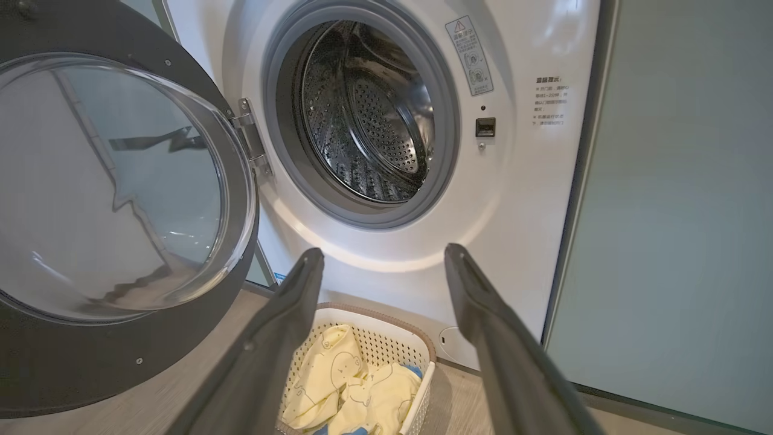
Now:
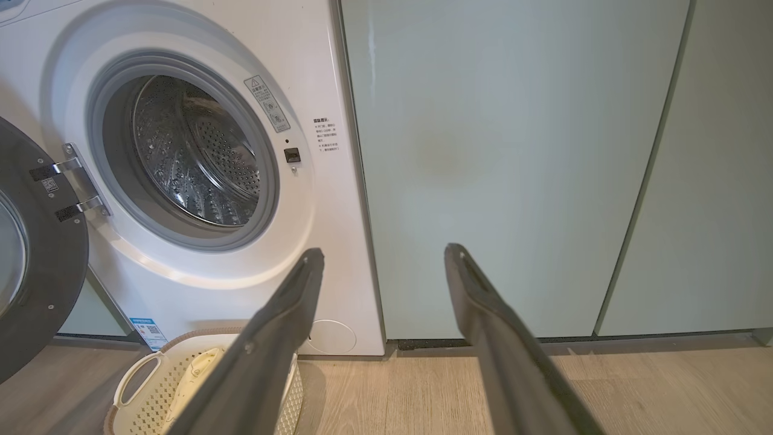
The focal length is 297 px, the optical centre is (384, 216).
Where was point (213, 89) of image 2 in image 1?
[403, 37]
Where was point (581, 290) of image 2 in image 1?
out of view
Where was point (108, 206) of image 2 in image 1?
[272, 166]
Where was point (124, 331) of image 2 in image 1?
[267, 282]
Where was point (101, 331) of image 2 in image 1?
[249, 278]
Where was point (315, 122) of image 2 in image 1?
[539, 82]
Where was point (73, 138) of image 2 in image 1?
[249, 92]
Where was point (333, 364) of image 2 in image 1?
[462, 375]
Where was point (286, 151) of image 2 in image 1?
[478, 121]
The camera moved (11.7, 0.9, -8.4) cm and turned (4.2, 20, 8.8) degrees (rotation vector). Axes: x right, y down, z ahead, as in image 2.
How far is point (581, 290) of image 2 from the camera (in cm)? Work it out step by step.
In image 1: out of view, so can't triangulate
Depth by eye: about 52.5 cm
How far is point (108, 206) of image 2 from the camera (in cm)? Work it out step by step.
In image 1: (272, 166)
Lens distortion: too large to triangulate
Depth by eye: about 52.7 cm
